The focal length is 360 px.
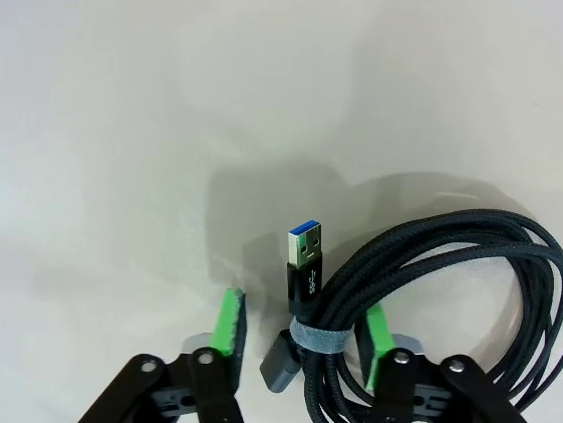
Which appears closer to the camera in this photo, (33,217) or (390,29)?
(390,29)

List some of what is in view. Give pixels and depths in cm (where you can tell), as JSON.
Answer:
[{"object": "bench", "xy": [120, 113], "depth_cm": 13.2}, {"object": "USB plug", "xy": [306, 253], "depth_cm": 12.1}, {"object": "grey strap", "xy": [316, 339], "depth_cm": 13.0}, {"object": "coiled cable", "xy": [453, 284]}]

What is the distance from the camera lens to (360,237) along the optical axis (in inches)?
5.66

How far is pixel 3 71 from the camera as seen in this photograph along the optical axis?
0.13 m

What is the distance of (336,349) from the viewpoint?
13.2cm

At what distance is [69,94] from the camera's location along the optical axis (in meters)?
0.13

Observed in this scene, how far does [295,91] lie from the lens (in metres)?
0.12

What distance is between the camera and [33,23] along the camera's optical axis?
118mm

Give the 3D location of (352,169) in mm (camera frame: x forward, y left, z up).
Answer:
(133, -27, 16)

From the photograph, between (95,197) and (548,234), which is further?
(95,197)

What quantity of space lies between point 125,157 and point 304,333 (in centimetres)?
10.0

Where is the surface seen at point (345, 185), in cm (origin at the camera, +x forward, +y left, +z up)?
(13.6, -2.4, 1.0)

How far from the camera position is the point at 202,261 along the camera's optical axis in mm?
154

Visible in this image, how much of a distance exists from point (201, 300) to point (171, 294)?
0.01 meters

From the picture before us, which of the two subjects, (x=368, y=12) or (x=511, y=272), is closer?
(x=368, y=12)

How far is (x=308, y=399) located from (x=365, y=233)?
0.249 feet

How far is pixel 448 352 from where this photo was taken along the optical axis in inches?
6.47

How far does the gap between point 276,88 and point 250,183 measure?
37mm
